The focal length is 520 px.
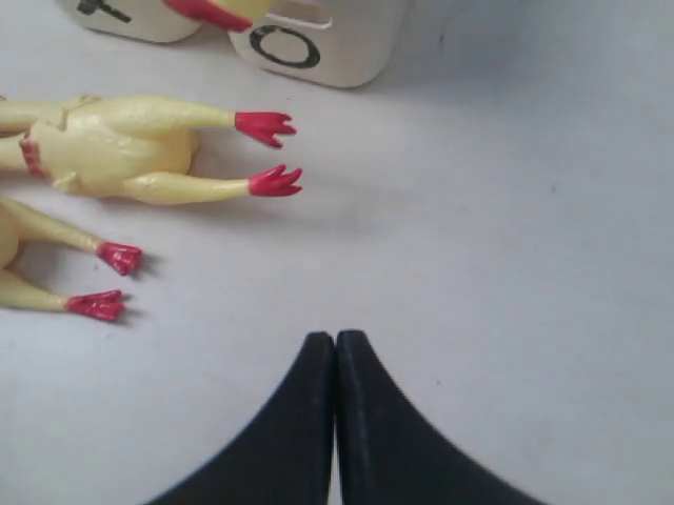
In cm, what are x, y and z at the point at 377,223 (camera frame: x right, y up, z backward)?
(3.7, 0.6, -44.8)

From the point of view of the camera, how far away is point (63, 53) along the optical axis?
0.518m

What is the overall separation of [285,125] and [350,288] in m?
0.143

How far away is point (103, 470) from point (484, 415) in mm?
287

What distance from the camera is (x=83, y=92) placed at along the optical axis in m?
0.502

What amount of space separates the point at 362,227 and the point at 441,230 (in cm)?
6.8

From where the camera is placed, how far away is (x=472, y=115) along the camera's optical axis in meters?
0.483

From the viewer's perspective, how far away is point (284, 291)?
0.430m

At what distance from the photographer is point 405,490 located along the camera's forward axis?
6.0 cm

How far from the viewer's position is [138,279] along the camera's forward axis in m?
0.437

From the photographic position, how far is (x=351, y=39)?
40.9 centimetres

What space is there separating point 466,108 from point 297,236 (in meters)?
0.198

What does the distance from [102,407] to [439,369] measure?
10.30 inches

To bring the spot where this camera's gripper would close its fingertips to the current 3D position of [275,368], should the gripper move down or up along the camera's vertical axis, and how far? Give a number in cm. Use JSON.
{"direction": "down", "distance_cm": 7.7}

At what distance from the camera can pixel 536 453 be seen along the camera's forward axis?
1.254 ft

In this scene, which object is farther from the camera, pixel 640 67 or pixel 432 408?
pixel 640 67

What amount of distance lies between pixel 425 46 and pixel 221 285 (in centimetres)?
30.2

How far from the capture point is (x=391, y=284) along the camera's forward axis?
42.9 centimetres

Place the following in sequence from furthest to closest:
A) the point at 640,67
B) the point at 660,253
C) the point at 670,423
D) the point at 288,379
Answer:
the point at 640,67
the point at 660,253
the point at 670,423
the point at 288,379

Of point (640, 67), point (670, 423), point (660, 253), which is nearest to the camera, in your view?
point (670, 423)

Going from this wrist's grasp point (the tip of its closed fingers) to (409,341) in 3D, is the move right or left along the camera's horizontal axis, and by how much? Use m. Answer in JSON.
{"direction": "right", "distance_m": 0.059}

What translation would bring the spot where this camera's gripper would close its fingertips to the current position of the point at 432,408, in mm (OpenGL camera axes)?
(74, -104, -275)

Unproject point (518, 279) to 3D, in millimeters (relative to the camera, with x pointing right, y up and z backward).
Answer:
(150, -40, -427)

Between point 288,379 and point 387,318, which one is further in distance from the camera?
point 387,318

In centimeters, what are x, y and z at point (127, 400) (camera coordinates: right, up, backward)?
(-16.0, -13.2, -40.4)

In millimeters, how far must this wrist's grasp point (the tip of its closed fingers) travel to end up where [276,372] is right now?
302

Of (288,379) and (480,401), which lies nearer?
(288,379)
